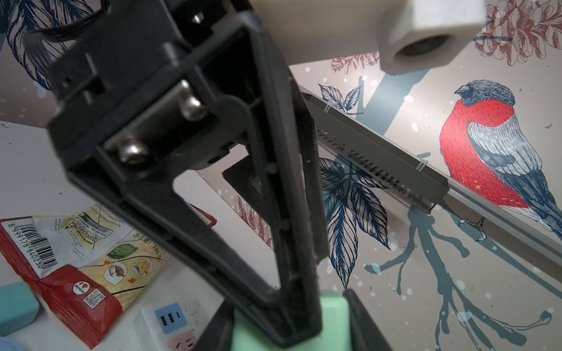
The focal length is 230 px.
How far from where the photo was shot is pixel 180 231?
6.4 centimetres

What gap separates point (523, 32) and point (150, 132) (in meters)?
0.801

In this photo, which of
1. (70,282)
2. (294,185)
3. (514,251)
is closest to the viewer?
(294,185)

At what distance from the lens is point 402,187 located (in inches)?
17.82

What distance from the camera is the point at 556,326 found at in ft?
1.426

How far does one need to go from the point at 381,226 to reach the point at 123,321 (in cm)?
56.2

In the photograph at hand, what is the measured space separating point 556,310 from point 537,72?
0.479 metres

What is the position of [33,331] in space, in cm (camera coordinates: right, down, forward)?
(-26.2, 15.5, 25.5)

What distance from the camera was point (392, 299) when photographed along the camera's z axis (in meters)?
0.574

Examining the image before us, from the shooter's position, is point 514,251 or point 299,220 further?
point 514,251

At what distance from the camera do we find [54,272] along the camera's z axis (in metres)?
0.292

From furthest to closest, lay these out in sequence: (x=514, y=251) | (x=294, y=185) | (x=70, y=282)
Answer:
(x=514, y=251) > (x=70, y=282) > (x=294, y=185)

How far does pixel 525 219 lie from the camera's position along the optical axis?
0.468 metres

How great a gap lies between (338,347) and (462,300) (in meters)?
0.638

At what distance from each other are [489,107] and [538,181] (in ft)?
0.601

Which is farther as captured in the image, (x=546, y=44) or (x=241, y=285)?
(x=546, y=44)

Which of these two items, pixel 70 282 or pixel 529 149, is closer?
pixel 70 282

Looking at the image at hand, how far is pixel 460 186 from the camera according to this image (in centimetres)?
47.9

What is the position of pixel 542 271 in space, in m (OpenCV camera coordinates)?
(0.549, 0.189, 0.450)

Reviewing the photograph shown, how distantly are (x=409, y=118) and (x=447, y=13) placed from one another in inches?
23.52

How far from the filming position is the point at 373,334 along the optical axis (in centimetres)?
6.8

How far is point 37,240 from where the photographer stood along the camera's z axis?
296mm

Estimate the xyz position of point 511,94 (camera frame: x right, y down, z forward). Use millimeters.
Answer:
(539, -177, 496)
